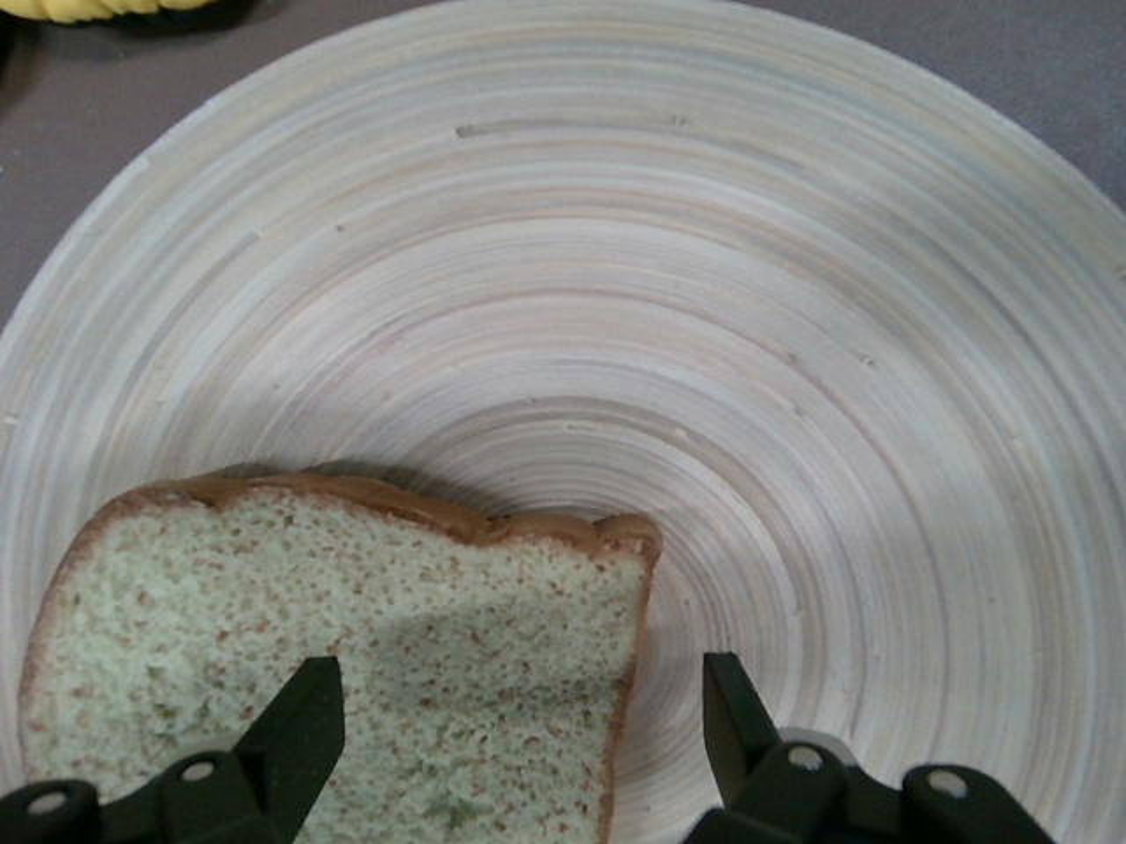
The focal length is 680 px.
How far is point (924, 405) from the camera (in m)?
0.15
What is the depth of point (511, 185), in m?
0.15
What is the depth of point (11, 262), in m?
0.20
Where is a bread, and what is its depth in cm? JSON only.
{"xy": [482, 637], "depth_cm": 16.0}
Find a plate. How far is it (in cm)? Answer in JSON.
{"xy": [697, 264], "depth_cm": 15.3}
